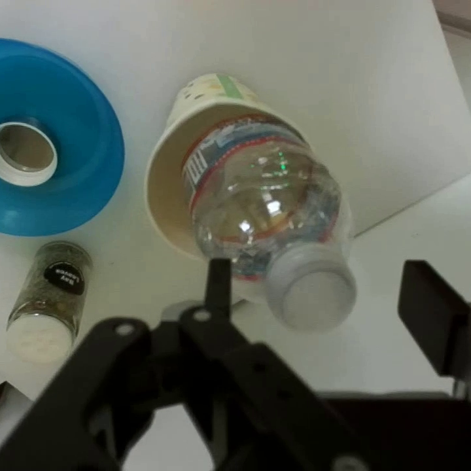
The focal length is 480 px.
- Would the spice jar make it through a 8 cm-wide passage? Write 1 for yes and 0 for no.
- 1
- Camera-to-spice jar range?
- 31.0 cm
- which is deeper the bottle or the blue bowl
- the blue bowl
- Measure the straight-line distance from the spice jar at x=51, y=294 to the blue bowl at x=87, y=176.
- 8.1 cm
